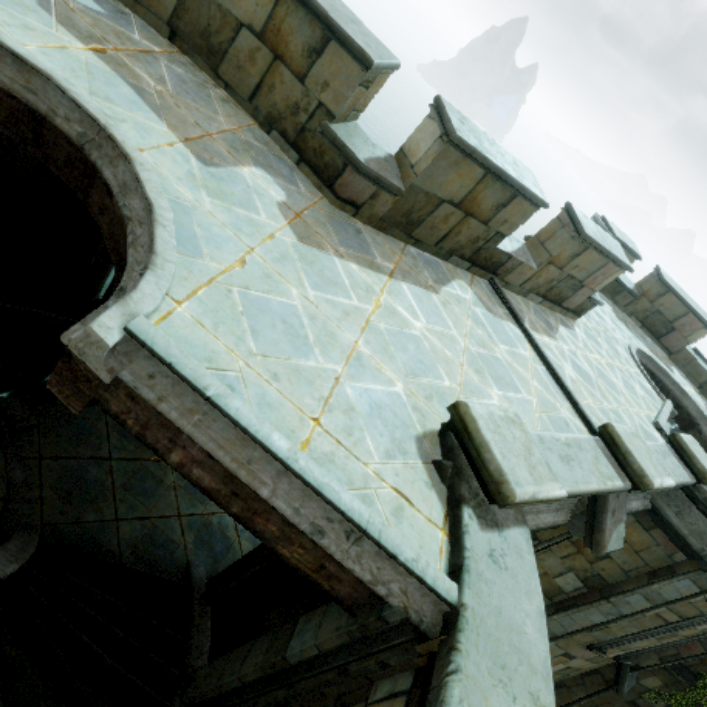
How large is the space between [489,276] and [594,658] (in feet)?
32.0

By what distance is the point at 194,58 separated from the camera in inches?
238

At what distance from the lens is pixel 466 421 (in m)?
4.18

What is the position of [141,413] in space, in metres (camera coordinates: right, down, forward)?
(-1.31, 0.37, 2.92)

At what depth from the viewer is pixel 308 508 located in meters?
2.97

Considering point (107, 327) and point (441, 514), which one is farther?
point (441, 514)

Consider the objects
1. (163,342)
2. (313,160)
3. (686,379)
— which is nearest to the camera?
(163,342)

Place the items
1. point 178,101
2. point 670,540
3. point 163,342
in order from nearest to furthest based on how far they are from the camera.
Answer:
1. point 163,342
2. point 178,101
3. point 670,540

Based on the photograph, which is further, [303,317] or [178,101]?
[178,101]

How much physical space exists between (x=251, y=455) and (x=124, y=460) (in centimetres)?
511

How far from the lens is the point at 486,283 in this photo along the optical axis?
8505mm

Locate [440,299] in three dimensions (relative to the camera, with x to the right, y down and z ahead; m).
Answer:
(1.09, -0.69, 6.60)

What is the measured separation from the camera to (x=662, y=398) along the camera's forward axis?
11989mm

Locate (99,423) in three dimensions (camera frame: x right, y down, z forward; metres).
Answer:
(-3.87, 1.06, 7.13)

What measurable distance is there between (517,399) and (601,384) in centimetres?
391

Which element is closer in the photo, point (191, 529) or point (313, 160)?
point (313, 160)

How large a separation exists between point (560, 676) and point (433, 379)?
11977 mm

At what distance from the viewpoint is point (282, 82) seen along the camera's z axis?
19.4 feet

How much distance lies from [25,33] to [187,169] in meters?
1.69

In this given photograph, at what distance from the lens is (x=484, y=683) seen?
9.23 ft

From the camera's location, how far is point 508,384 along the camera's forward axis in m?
6.31

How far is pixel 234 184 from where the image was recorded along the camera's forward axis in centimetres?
481

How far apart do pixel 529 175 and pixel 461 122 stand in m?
1.79
